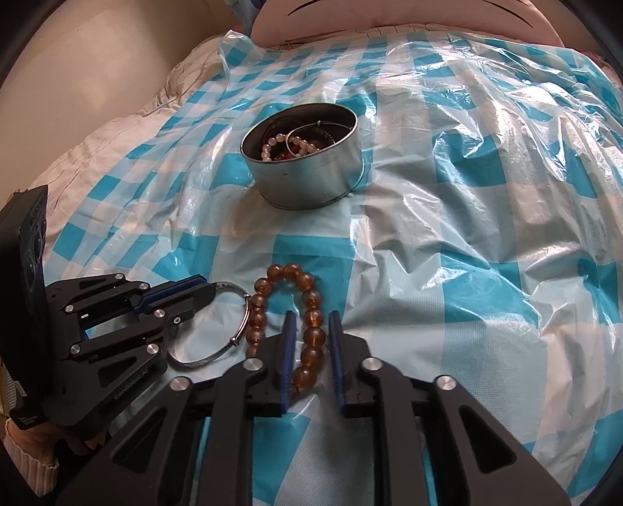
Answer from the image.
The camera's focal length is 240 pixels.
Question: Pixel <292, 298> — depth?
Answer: 14.0 centimeters

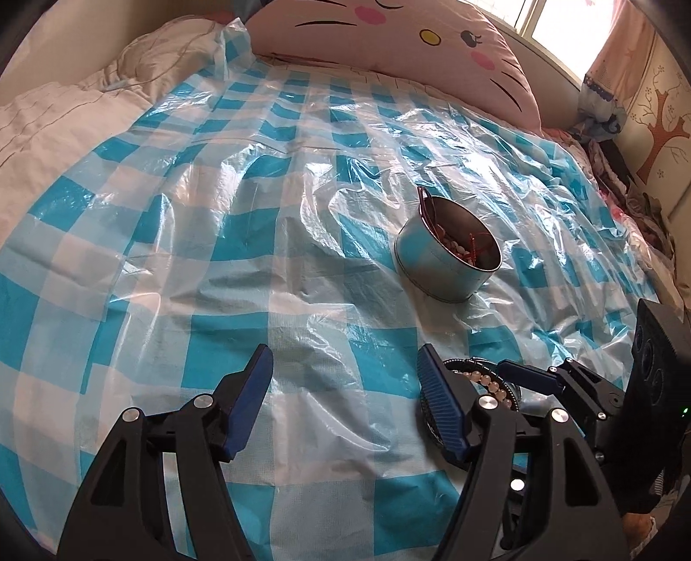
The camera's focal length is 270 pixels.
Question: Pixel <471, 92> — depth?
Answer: 65.1 centimeters

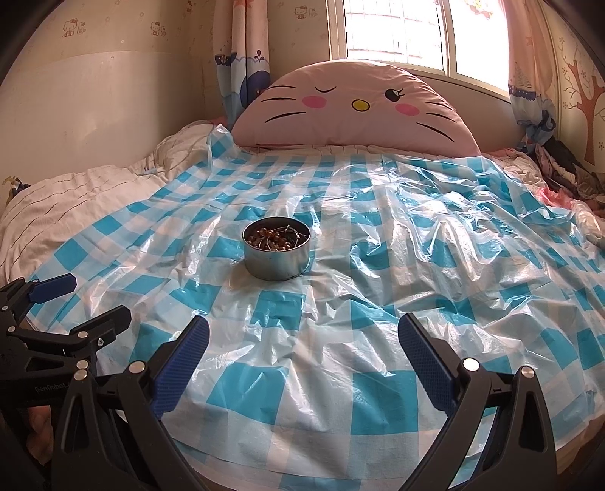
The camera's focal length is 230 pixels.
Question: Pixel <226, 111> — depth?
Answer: 92.8 centimeters

